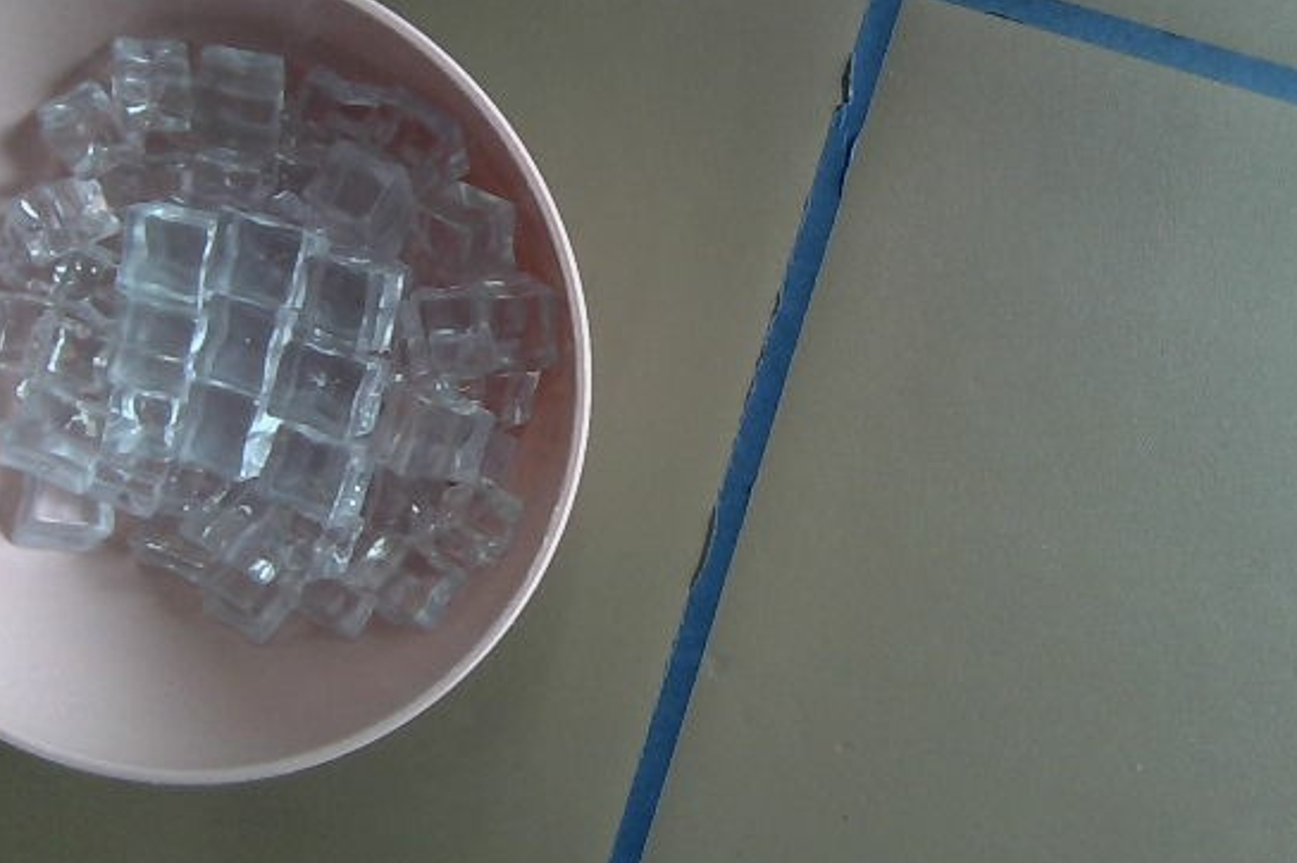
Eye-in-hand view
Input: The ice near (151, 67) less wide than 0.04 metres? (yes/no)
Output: yes
